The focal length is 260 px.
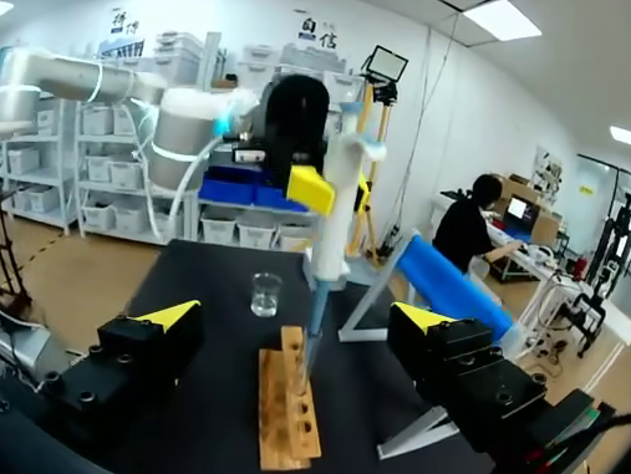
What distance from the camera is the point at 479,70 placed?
225.2 cm

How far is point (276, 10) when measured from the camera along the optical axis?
1722 millimetres

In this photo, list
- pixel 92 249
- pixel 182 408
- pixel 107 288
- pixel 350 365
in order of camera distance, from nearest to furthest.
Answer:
1. pixel 182 408
2. pixel 350 365
3. pixel 107 288
4. pixel 92 249

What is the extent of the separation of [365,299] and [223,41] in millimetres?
2428

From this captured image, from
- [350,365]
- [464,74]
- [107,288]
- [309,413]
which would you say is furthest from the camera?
[464,74]

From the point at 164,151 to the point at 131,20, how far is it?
9.096ft

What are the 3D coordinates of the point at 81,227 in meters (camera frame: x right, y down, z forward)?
(-2.175, -0.032, 1.731)

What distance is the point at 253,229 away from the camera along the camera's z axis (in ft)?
6.651

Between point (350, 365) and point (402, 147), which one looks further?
point (402, 147)

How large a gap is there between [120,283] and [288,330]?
5.645 ft

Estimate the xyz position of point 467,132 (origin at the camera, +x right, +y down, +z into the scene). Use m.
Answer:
(1.821, -1.178, 2.550)

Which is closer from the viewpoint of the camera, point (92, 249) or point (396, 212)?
point (92, 249)

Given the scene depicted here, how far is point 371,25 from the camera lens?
190.8 cm

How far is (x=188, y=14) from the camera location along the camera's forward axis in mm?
1565

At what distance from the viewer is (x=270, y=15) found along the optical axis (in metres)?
1.736

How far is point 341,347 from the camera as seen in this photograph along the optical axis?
0.524m

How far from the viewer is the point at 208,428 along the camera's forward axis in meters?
0.292

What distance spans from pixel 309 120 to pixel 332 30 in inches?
96.19

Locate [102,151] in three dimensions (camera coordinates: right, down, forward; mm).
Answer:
(-2117, -811, 1876)

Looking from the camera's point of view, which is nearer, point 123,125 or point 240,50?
point 123,125

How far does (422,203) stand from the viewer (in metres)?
2.791

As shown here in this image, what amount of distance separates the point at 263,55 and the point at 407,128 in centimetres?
158.8

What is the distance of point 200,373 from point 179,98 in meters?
0.444
